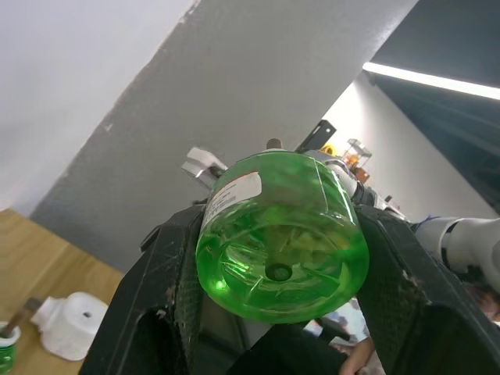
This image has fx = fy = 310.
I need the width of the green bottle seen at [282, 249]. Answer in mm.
It measures about 41 mm.
